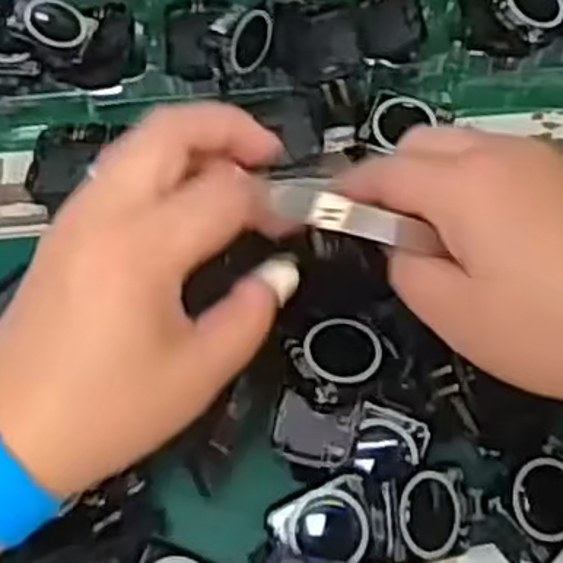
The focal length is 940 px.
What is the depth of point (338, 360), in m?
0.340
